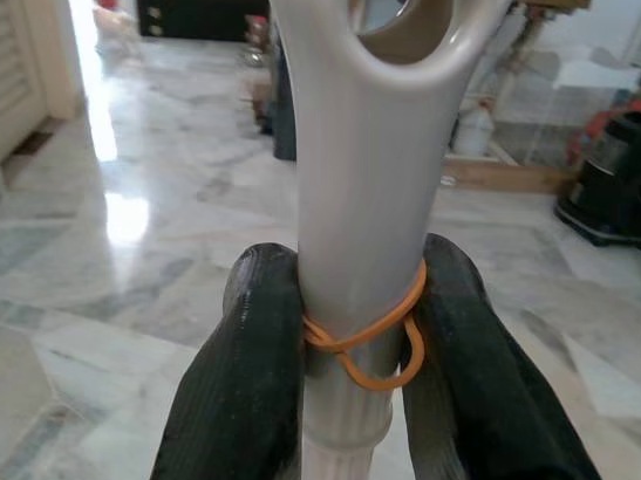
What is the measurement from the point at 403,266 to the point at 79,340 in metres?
1.099

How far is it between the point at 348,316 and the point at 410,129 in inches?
1.20

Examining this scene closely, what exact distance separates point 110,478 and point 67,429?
13.0 cm

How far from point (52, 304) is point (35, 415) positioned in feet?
0.964

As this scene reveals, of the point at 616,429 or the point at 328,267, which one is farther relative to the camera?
the point at 616,429

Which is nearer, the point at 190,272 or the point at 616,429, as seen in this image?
the point at 616,429

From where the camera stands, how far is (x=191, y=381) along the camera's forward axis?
63 mm

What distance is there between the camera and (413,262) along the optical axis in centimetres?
7.2

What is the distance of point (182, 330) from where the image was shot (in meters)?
1.077

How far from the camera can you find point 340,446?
10.4cm

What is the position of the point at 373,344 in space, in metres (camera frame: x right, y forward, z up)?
(0.009, 0.079, -0.017)

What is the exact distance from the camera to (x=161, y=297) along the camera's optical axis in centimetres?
115.3

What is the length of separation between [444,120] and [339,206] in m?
0.018

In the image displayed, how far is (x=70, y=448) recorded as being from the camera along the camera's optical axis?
2.712 feet

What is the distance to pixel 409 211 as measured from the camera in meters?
0.066

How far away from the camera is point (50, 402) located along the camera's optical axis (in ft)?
2.912

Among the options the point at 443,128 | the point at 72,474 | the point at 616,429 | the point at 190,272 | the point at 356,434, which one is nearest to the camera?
the point at 443,128

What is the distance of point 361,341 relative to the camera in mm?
75

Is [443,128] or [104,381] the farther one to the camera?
[104,381]

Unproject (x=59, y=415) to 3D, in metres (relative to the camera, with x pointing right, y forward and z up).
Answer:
(-0.482, 0.870, -0.324)

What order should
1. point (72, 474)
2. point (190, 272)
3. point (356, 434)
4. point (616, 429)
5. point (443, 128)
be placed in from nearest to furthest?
point (443, 128) → point (356, 434) → point (72, 474) → point (616, 429) → point (190, 272)

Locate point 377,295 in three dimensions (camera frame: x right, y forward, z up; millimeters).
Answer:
(9, 73, -9)

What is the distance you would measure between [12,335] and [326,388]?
1.130 meters
